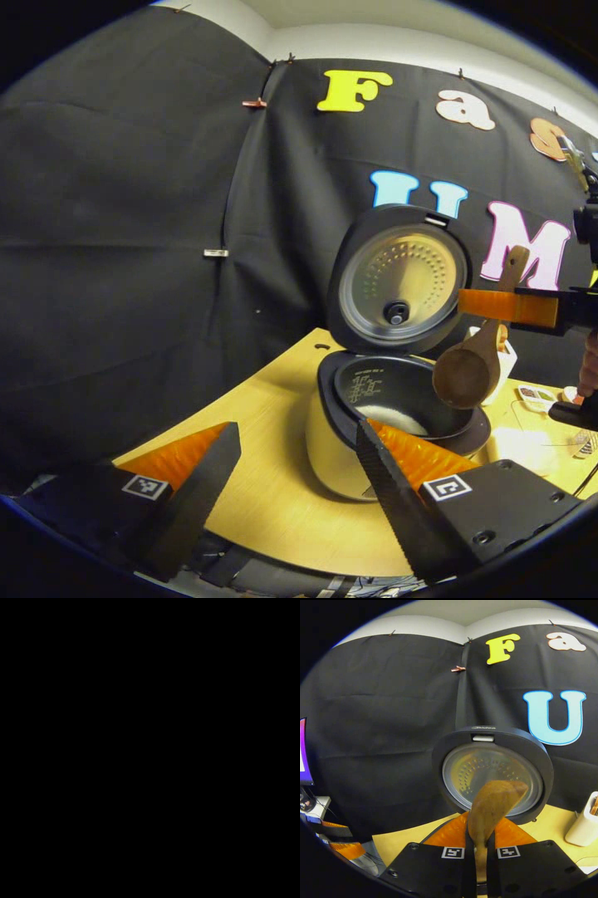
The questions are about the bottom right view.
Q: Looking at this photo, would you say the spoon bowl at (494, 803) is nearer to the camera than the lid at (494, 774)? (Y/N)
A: Y
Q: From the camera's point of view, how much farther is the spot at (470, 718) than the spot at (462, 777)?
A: The spot at (470, 718) sits 62.9 centimeters further back.
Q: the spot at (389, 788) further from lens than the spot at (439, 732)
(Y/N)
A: N
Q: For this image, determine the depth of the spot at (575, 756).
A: I'd say 38.5 centimeters.
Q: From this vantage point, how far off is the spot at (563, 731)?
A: The spot at (563, 731) sits about 42.3 centimeters away.
